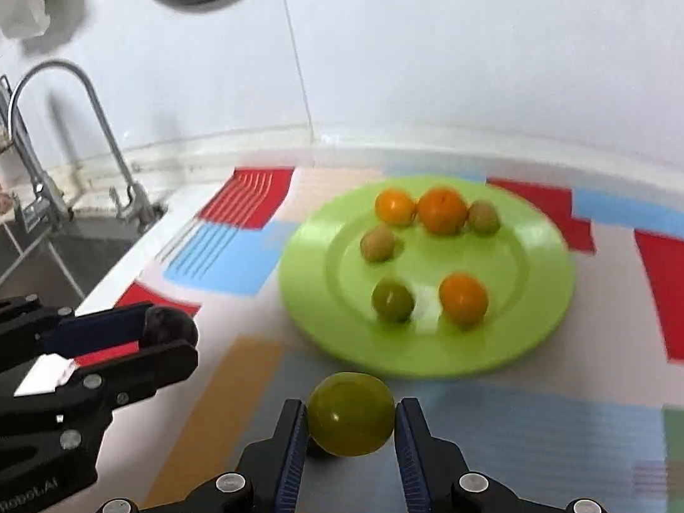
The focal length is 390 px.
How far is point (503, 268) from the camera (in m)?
0.272
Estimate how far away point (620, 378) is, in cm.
19.8
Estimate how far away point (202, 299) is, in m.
0.305
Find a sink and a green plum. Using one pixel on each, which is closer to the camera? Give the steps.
Sink: pixel (51, 257), depth: about 54.4 cm
Green plum: pixel (351, 420), depth: about 11.4 cm
Comparison: 11.4 < 54.4
Closer: green plum
